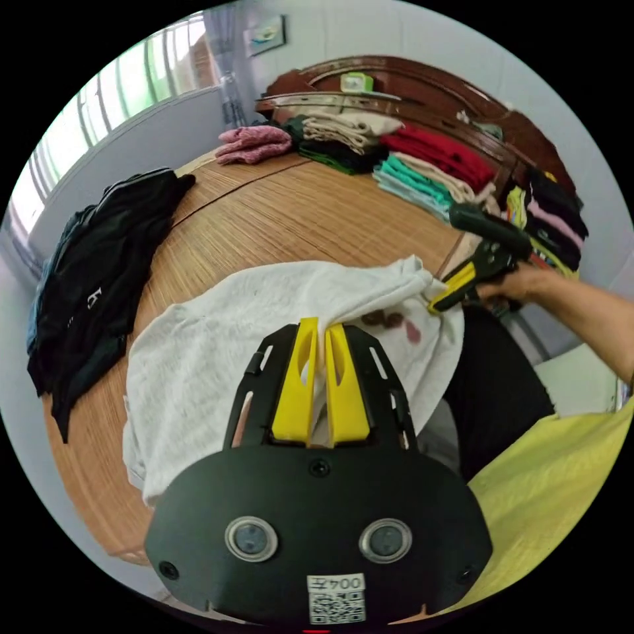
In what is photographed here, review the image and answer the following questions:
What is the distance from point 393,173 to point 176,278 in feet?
3.010

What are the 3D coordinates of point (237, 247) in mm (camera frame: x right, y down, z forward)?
(-256, -238, 513)

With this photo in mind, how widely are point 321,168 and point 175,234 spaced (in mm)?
781

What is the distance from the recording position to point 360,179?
0.722 meters

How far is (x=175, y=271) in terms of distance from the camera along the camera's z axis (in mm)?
484

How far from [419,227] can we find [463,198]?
21.9 cm

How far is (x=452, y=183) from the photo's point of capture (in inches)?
18.14

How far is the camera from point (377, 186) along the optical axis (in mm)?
695

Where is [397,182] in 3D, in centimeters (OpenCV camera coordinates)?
(32.3, -59.8, 61.3)

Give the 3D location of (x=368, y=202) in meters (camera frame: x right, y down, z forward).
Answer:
(0.186, -0.476, 0.625)

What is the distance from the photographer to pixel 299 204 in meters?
0.612

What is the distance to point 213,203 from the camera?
2.113ft

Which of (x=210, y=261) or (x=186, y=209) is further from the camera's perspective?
(x=186, y=209)

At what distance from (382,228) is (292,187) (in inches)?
17.30

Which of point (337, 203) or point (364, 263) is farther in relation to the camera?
point (337, 203)

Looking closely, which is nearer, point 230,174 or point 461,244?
point 461,244

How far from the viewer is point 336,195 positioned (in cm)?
64.3

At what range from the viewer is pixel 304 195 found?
643mm

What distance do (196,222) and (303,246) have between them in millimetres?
497

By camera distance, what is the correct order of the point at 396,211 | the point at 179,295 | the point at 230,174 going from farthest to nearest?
1. the point at 230,174
2. the point at 396,211
3. the point at 179,295

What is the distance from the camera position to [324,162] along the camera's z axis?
80.3 cm

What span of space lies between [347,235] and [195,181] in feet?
3.514

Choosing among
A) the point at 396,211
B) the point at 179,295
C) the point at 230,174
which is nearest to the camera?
the point at 179,295
